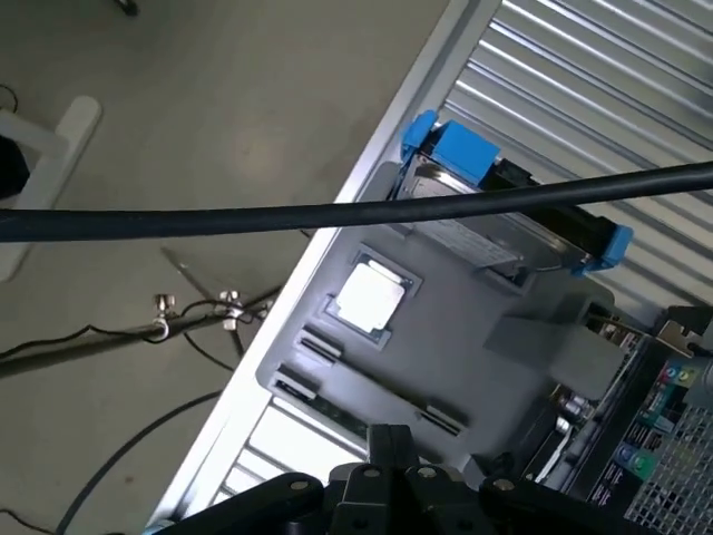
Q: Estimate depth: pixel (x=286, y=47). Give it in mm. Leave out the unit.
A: 1269
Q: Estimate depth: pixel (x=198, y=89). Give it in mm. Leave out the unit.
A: 1270
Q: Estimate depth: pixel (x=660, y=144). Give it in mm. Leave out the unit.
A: 358
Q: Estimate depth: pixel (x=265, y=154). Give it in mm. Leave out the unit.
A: 1253
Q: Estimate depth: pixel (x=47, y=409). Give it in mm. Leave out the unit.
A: 1231
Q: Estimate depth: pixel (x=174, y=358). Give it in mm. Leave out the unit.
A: 1226
